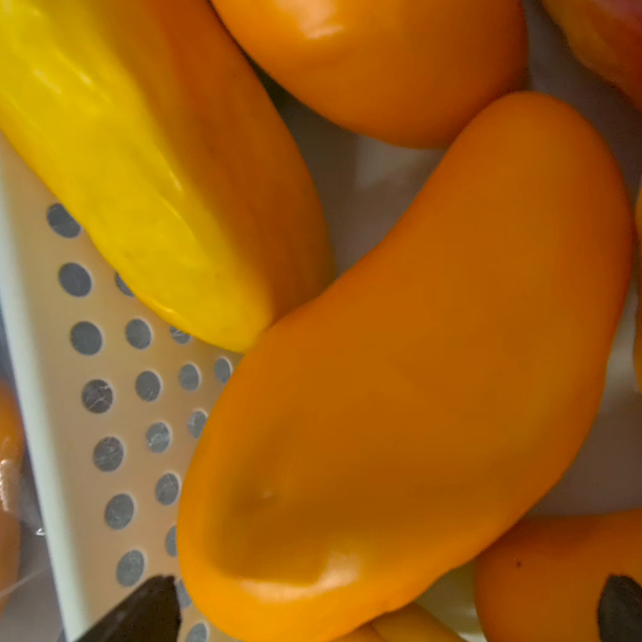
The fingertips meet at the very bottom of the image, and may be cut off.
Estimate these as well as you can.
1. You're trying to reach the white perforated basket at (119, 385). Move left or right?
Left, I think.
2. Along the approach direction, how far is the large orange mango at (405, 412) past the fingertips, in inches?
0.7 in ahead.
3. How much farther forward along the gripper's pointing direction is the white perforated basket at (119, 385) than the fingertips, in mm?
41 mm along the approach axis.
